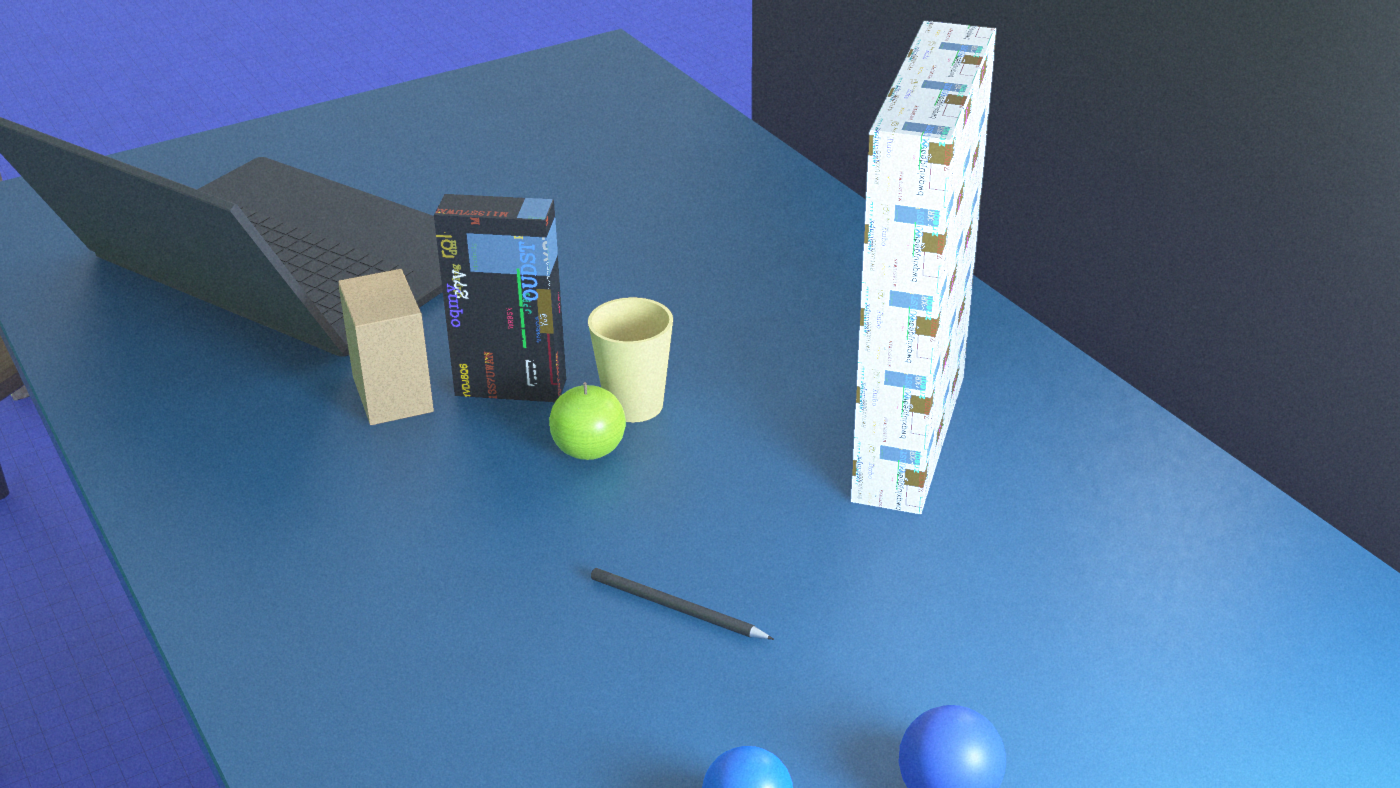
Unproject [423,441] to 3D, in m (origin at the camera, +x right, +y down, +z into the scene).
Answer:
(-0.229, 0.039, 1.405)

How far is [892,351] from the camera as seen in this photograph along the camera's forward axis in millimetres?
1242

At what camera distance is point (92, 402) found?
4.779 feet

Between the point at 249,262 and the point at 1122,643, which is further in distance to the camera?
the point at 249,262

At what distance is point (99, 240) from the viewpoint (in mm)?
1606

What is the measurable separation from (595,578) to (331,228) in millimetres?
589

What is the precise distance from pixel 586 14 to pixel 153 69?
909 millimetres

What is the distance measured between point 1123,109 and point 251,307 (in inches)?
33.42

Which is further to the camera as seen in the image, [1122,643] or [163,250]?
[163,250]

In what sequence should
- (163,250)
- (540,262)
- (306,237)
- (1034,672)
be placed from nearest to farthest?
(1034,672)
(540,262)
(163,250)
(306,237)

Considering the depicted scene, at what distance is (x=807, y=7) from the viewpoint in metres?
2.087

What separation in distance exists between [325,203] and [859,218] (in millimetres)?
538

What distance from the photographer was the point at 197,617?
1.234m

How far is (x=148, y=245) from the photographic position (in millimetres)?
1534

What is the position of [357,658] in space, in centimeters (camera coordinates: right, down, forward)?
(-24.1, 18.6, 119.7)

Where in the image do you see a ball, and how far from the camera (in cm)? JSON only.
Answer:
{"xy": [951, 750], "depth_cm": 103.8}

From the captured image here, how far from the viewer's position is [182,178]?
178.9cm

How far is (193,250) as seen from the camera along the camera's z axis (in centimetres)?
147.4
